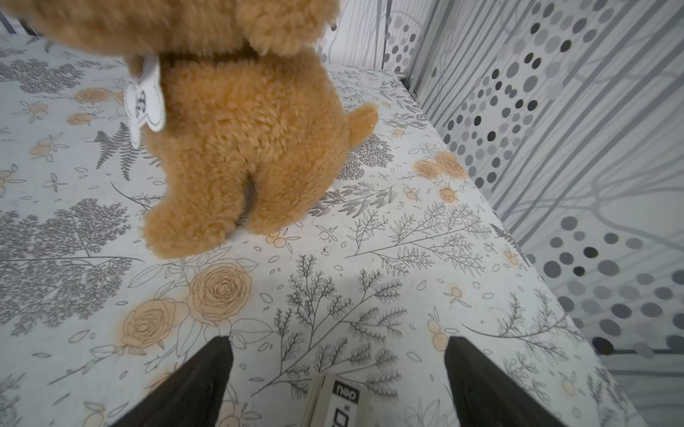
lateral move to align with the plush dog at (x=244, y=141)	left by 5.7 centimeters
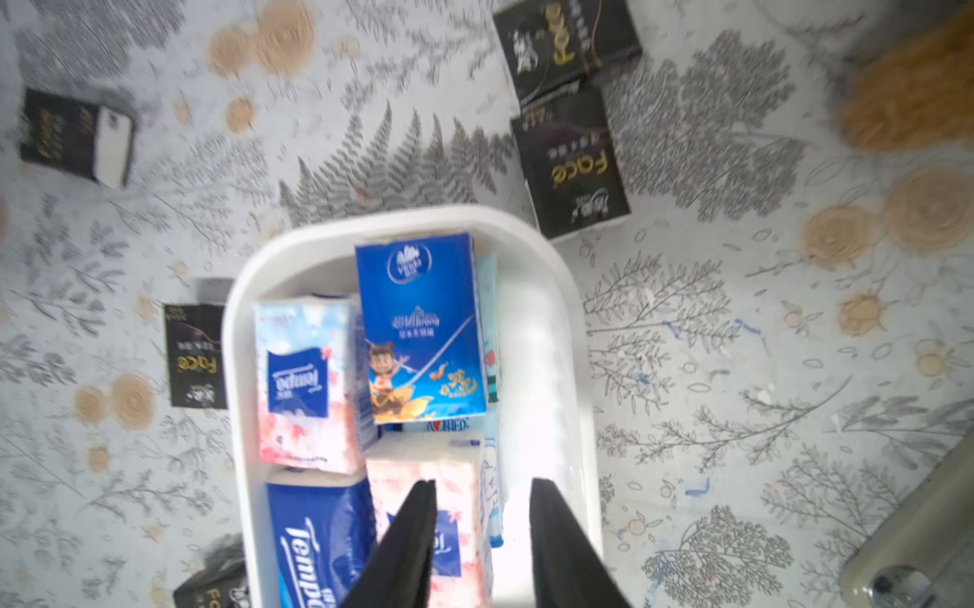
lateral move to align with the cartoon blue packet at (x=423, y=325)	left by 2.6 centimeters
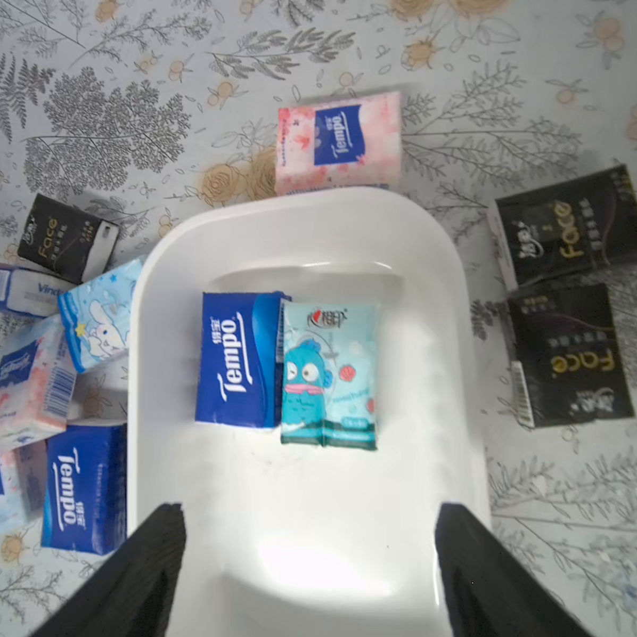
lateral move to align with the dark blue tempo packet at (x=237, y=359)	left by 4.2 centimeters
